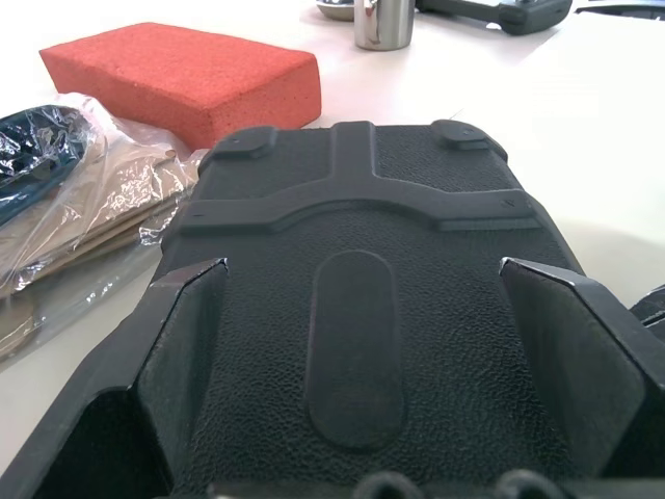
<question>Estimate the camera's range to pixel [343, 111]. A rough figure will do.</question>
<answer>29 centimetres</answer>
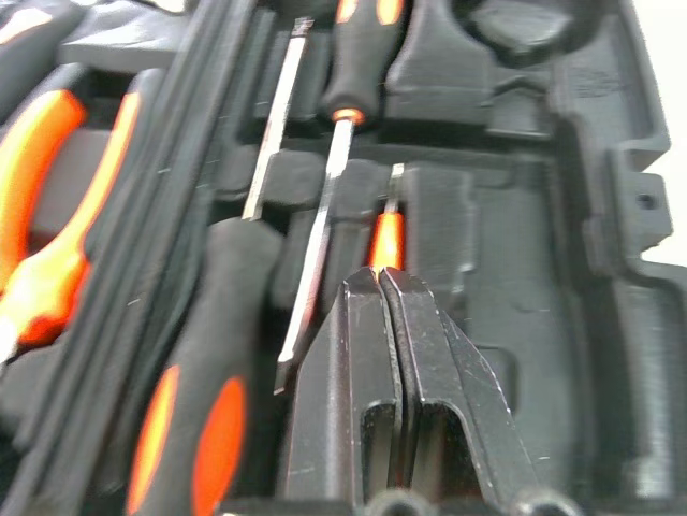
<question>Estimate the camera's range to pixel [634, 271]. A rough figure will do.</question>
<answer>11 centimetres</answer>
